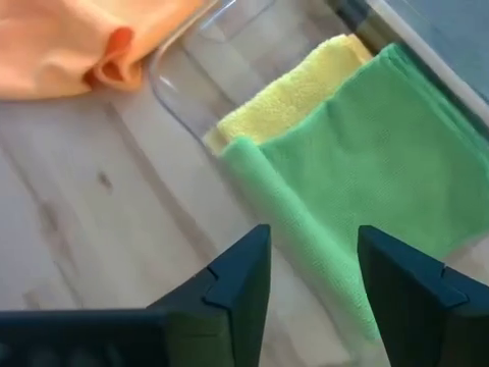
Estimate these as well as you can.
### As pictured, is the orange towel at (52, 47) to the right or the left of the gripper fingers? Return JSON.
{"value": "left"}

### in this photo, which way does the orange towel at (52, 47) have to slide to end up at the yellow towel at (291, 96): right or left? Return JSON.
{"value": "right"}

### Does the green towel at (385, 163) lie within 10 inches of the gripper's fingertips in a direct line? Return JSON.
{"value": true}

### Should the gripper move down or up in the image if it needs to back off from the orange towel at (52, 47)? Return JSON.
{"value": "down"}

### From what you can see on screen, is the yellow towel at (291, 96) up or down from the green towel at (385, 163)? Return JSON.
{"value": "up"}

